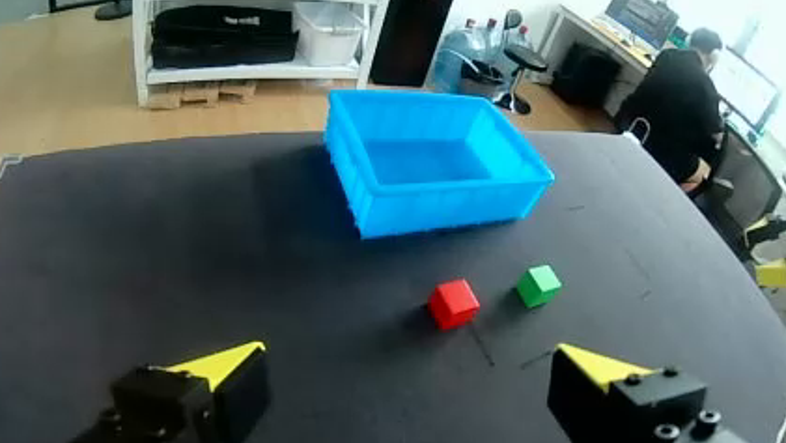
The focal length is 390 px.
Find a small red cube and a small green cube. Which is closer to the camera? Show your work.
Small red cube: at (454, 305), depth ≈ 31.6 cm
Small green cube: at (536, 286), depth ≈ 36.4 cm
Comparison: 31.6 < 36.4
Closer: small red cube
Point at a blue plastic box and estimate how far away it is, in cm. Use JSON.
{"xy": [421, 159], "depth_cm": 49.1}
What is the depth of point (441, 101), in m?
0.492
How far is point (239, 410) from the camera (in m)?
0.083
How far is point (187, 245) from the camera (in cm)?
31.1
